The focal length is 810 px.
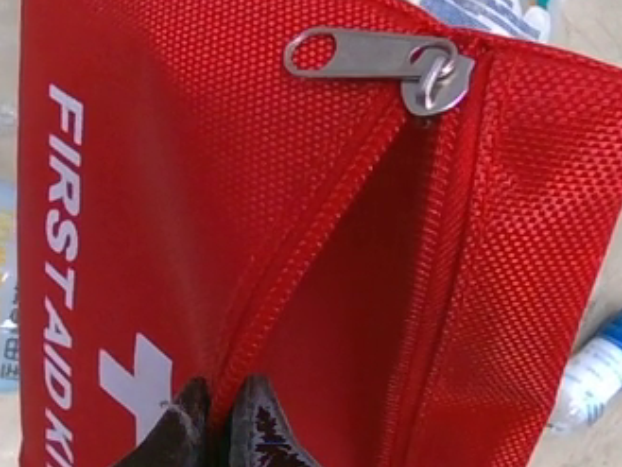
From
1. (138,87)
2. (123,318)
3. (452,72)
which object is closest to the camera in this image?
(452,72)

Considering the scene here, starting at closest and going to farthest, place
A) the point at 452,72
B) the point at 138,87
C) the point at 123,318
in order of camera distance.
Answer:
the point at 452,72 < the point at 138,87 < the point at 123,318

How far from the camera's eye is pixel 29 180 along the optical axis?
0.181 meters

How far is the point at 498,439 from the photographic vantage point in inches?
5.57

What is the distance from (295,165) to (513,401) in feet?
0.180

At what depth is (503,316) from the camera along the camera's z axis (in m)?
0.126

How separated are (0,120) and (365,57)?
23.4cm

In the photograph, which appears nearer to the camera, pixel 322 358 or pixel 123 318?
pixel 322 358

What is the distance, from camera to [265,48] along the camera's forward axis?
123 mm

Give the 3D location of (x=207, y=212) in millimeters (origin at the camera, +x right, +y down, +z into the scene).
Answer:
(-17, -3, 130)

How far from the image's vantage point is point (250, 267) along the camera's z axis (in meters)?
0.124

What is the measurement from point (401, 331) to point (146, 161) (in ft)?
0.176

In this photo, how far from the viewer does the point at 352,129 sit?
11.6 cm

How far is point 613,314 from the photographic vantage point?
49.0cm

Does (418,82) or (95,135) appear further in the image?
(95,135)

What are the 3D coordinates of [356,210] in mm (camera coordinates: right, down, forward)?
(7, -3, 128)

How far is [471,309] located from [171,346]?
0.192 feet

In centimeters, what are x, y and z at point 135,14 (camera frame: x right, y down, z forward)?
(-3.0, -3.7, 13.7)

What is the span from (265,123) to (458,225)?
0.032 m

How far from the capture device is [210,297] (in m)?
0.131

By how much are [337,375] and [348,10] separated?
61 mm

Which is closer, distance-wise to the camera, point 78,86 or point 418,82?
point 418,82

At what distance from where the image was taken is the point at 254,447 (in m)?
0.106
